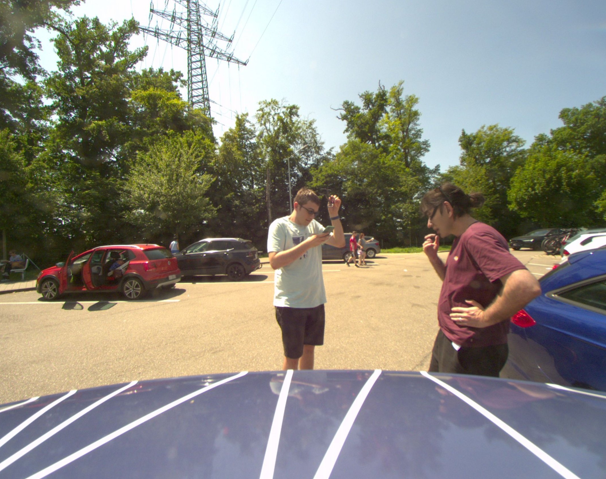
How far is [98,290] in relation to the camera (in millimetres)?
6527

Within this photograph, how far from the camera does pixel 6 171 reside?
11.6 m

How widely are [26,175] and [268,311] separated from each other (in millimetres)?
16416

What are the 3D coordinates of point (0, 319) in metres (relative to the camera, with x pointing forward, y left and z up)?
(5.66, 7.05, -1.84)

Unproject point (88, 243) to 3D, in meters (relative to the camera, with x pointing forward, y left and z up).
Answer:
(19.18, 16.60, -0.34)

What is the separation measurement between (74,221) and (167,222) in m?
8.83

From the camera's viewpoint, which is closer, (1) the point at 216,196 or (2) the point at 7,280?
(2) the point at 7,280

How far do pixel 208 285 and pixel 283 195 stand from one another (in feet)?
68.9

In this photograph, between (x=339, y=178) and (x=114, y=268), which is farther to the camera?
(x=339, y=178)

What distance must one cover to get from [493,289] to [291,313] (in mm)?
1260

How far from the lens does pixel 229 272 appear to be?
937cm

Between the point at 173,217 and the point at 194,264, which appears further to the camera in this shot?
the point at 173,217

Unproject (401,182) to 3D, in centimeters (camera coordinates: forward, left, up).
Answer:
(2866, -1053, 615)

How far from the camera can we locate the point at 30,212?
1150 cm

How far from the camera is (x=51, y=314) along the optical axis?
5.95 meters

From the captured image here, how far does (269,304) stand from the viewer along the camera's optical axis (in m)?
2.03

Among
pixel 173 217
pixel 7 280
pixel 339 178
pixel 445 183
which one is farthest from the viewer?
pixel 445 183

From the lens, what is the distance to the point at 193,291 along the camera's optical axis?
27.6ft

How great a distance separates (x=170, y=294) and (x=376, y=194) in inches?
917

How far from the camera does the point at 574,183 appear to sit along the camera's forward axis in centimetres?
2437

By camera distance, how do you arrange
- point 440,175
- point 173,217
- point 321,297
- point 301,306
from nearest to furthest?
point 301,306
point 321,297
point 173,217
point 440,175

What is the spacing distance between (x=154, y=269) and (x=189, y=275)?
2577mm

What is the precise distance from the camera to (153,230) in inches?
641
